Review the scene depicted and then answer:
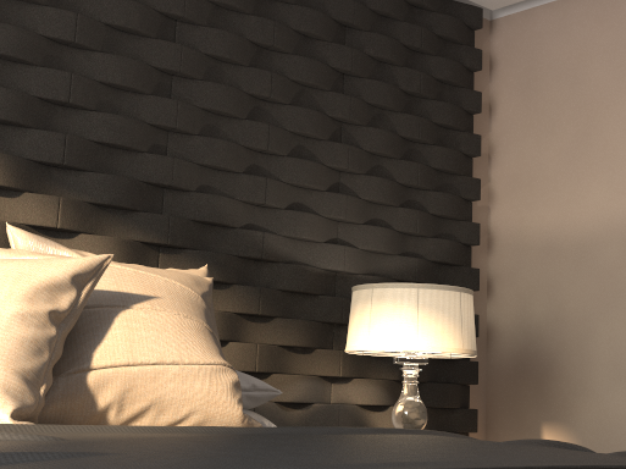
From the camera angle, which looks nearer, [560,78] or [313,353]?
[313,353]

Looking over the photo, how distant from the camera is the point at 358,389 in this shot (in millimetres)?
4135

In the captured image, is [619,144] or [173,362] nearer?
[173,362]

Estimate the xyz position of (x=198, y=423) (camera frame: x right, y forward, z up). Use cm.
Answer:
(-25, 236, -41)

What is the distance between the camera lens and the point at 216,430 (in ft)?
6.67

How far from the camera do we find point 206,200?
373 centimetres

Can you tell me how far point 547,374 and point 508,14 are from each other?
1.67 metres

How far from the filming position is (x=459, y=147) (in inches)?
184

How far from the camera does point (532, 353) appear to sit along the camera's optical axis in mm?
4568

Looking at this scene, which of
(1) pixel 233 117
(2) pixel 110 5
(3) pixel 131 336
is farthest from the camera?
(1) pixel 233 117

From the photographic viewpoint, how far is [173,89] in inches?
147

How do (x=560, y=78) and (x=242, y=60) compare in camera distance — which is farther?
(x=560, y=78)

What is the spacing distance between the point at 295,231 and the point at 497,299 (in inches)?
47.8

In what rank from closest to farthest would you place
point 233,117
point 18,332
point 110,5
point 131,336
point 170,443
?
1. point 170,443
2. point 18,332
3. point 131,336
4. point 110,5
5. point 233,117

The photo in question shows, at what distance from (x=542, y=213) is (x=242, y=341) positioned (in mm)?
1554

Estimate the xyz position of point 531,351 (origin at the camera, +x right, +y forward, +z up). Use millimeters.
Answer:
(936, 4578, -498)

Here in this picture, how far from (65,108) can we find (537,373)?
2277mm

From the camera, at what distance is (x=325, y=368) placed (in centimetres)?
403

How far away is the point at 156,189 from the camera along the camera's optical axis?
3640 millimetres

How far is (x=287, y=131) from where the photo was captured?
158 inches

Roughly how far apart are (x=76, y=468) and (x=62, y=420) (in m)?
0.89

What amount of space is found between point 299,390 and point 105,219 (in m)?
0.96

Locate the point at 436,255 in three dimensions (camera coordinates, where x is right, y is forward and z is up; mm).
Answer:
(518, 4485, -89)
